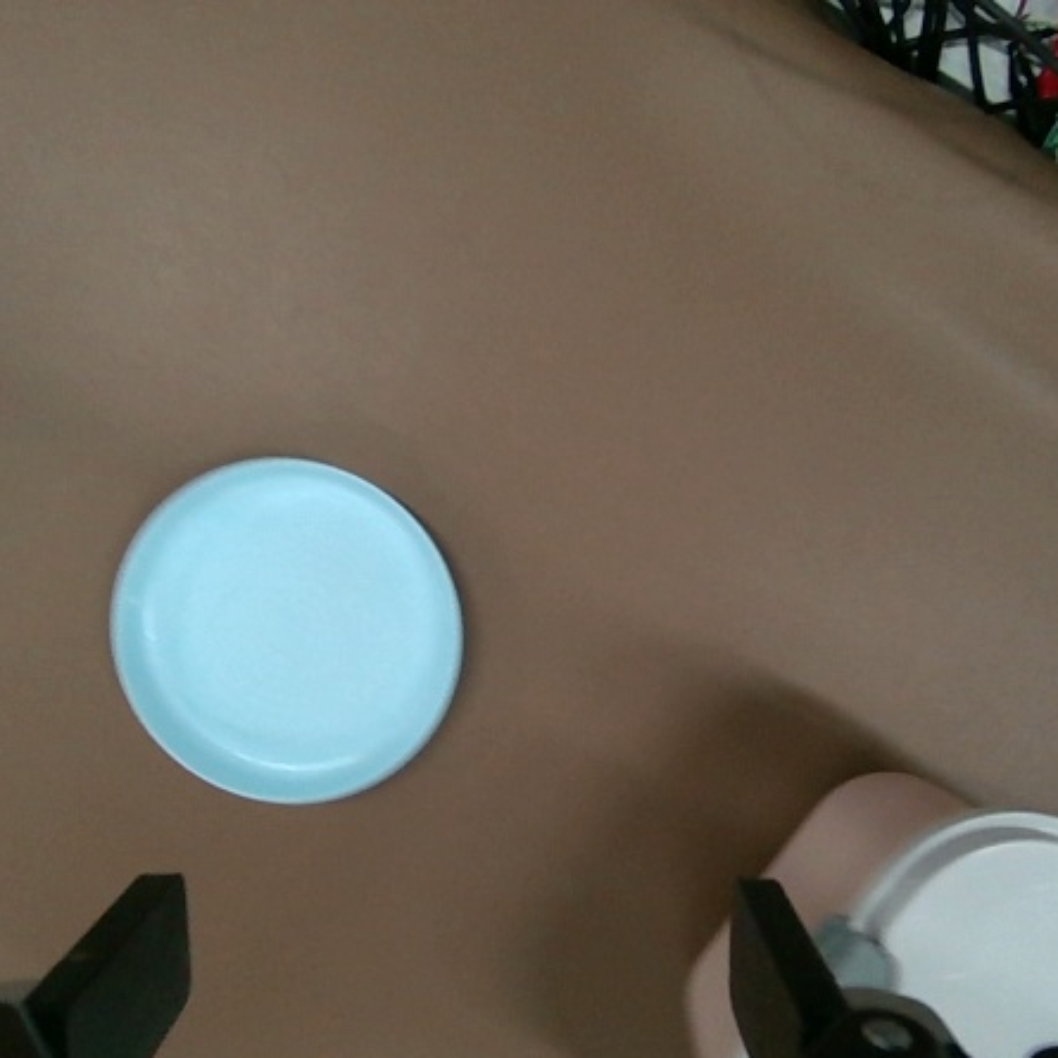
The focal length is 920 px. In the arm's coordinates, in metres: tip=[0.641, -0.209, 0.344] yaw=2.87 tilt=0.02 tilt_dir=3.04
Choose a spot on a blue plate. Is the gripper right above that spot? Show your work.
Blue plate: at (284, 605)
Going straight down, the gripper lands at: (484, 640)
Gap right in the image ≈ -0.109 m
Gap up in the image ≈ 0.022 m
Image right, in the arm's axes = (cos(yaw), sin(yaw)) = (cos(2.87), sin(2.87)) = (-0.963, 0.268)
Image up, in the arm's axes = (-sin(yaw), cos(yaw)) = (-0.268, -0.963)
Move = gap right * image right + gap up * image up = -0.109 * (-0.963, 0.268) + 0.022 * (-0.268, -0.963) = (0.099, -0.050) m
Goal = tip + move = (0.641, -0.209) + (0.099, -0.050) = (0.740, -0.259) m
Length of the move = sqrt(0.099^2 + (-0.050)^2) = 0.111 m
Lined up (within 0.02 m)? 0.111 >= 0.02, so no
